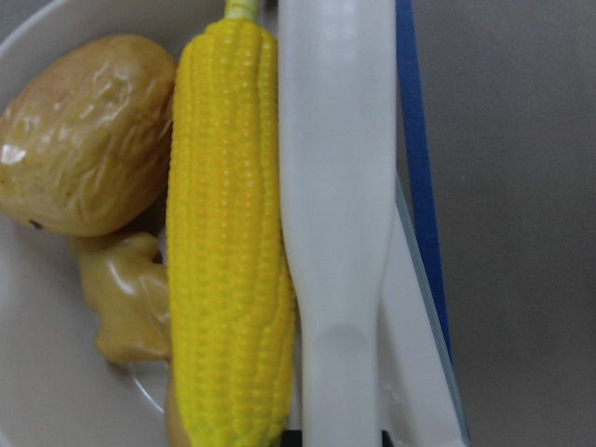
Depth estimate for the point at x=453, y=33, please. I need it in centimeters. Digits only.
20.6
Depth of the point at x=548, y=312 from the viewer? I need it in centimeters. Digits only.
19.1
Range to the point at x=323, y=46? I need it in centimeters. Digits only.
11.9
